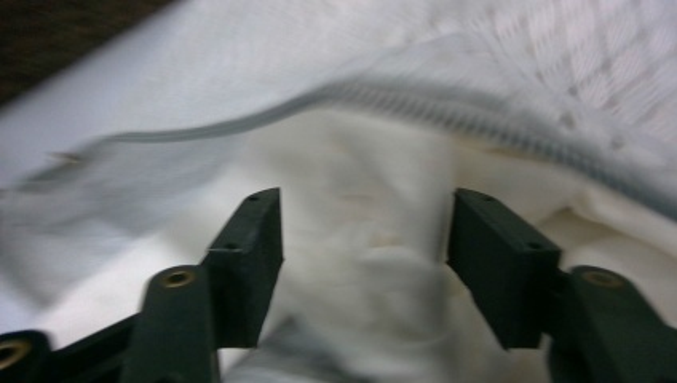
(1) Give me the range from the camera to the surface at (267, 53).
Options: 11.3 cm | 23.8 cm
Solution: 23.8 cm
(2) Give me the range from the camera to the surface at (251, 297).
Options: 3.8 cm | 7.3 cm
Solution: 7.3 cm
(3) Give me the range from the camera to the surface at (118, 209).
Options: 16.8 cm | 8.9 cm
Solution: 16.8 cm
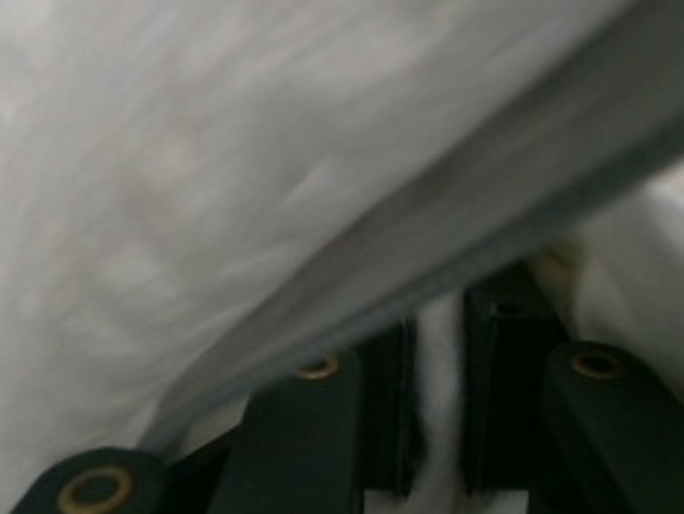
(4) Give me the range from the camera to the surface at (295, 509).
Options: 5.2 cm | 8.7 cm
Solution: 5.2 cm
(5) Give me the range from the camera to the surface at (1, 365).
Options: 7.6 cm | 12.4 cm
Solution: 12.4 cm
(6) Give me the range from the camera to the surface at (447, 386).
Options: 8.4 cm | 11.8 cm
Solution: 8.4 cm
